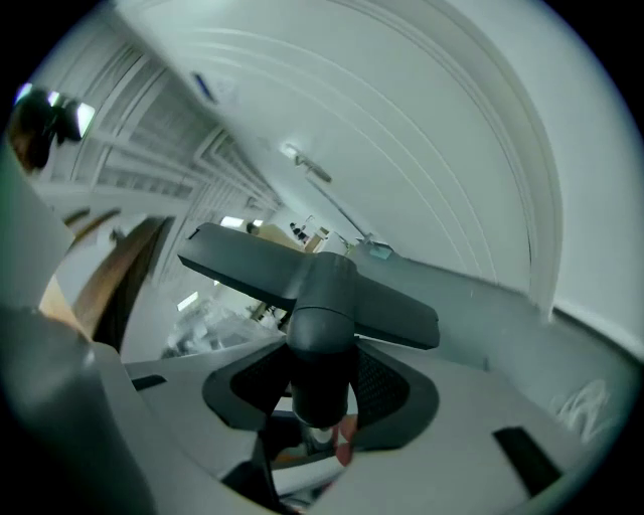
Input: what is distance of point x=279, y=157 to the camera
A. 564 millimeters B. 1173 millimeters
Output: B. 1173 millimeters
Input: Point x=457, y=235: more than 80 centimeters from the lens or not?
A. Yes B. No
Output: B. No
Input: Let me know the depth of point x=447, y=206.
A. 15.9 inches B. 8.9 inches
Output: A. 15.9 inches
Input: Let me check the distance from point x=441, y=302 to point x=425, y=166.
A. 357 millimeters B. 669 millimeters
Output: B. 669 millimeters
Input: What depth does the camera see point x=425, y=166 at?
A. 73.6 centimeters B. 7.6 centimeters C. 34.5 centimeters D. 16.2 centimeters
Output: C. 34.5 centimeters
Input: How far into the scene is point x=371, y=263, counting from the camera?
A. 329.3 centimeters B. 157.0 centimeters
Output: B. 157.0 centimeters
